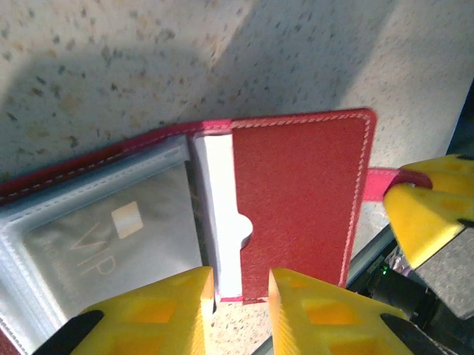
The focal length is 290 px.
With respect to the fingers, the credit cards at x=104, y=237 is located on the left.
